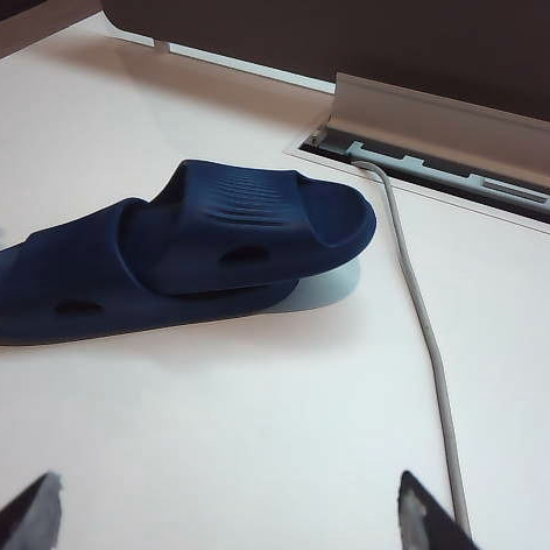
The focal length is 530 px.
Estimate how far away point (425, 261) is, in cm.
49.6
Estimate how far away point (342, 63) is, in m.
0.664
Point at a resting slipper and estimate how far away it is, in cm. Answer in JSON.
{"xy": [100, 274], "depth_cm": 40.0}
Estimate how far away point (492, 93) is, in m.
0.593
